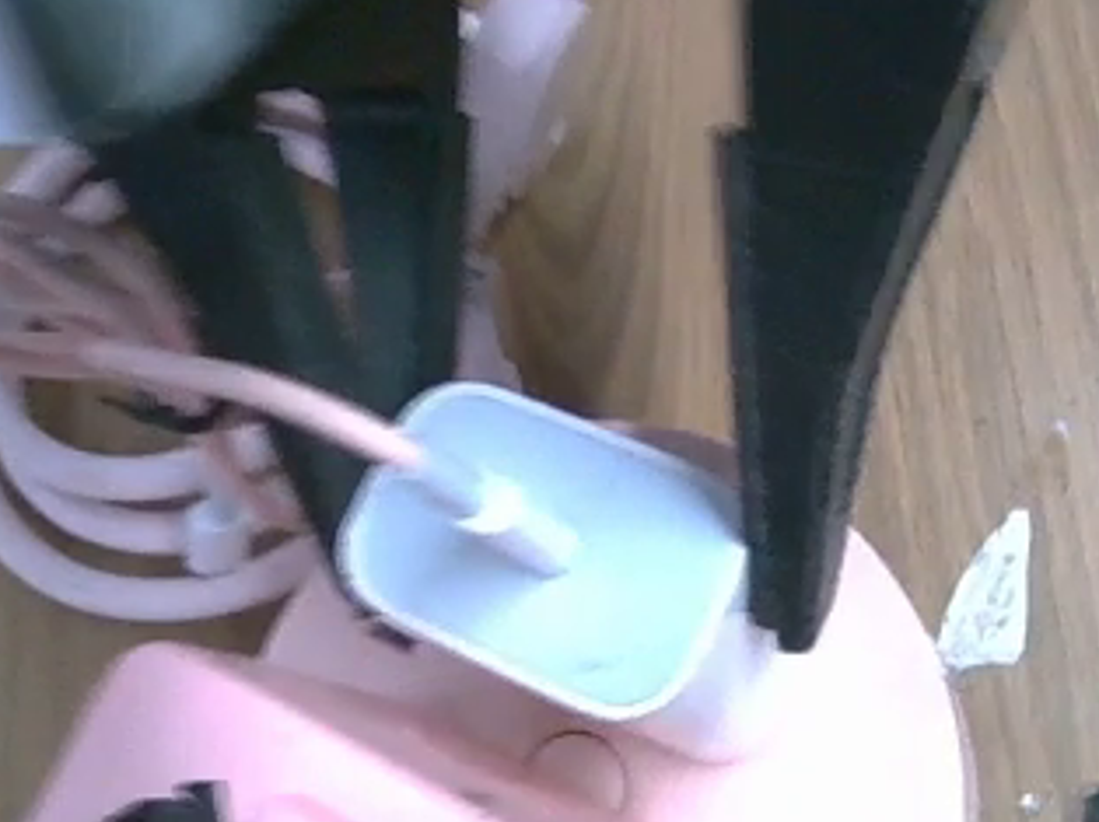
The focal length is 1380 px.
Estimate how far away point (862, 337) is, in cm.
12.0
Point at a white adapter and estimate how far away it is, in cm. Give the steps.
Position in the image: (638, 638)
Edges: (523, 689), (638, 441)
Size in pixels = √((638 − 523)² + (689 − 441)²) = 273 px
Actual size ≈ 2.8 cm
Depth = focal length × actual size ÷ size in pixels = 1380 × 2.8 ÷ 273 = 14.2 cm
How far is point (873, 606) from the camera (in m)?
0.173
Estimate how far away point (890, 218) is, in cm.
11.3
